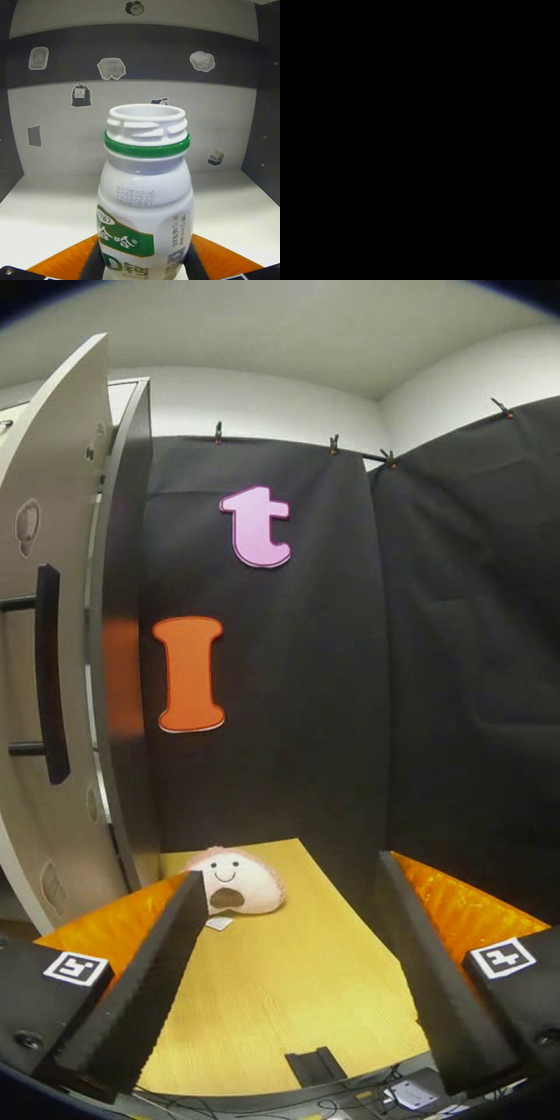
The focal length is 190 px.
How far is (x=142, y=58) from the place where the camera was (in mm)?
299

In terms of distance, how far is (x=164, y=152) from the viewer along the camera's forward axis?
0.232 ft

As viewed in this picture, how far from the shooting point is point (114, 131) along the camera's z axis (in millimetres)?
75

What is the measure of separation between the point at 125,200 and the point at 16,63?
0.36 meters

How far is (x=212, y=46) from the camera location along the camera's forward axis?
294 millimetres

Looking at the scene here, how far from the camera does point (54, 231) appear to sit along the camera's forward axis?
0.723 feet

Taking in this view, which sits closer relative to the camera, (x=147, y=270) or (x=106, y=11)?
(x=147, y=270)

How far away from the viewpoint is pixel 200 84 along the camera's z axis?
0.32 m

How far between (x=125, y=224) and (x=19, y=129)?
0.35 meters

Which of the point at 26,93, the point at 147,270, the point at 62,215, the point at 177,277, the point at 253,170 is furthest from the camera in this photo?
the point at 253,170

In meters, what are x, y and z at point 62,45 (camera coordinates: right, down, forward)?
(-0.136, -0.188, 0.277)

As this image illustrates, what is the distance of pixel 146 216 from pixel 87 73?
296mm

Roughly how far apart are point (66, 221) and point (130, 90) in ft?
0.85

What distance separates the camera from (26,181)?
1.122 feet

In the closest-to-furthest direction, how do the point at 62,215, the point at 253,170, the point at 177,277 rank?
the point at 177,277 < the point at 62,215 < the point at 253,170

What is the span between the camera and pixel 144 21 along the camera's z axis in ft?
0.90

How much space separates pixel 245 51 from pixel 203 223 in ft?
1.18

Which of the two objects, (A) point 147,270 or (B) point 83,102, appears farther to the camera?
(B) point 83,102

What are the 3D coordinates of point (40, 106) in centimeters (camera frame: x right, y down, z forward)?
(-18.4, -7.1, 31.4)

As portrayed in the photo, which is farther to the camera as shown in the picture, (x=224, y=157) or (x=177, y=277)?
(x=224, y=157)

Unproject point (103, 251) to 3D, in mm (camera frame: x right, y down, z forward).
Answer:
(-23, 79, 99)

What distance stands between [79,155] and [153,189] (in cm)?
30.8

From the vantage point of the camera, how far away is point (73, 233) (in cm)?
22.0
